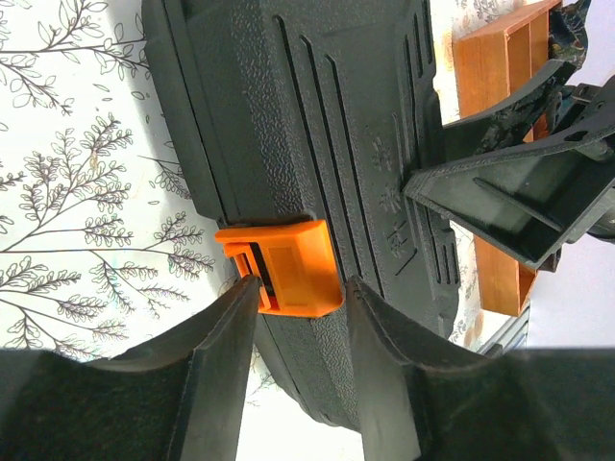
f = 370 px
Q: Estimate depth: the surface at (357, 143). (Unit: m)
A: 0.159 metres or so.
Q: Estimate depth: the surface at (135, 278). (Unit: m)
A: 0.160 metres or so.
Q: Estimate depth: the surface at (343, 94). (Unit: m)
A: 0.149 metres or so.
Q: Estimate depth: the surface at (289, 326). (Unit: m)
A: 0.165 metres or so.
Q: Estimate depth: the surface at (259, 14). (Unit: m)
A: 0.114 metres or so.
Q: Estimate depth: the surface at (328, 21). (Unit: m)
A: 0.139 metres or so.
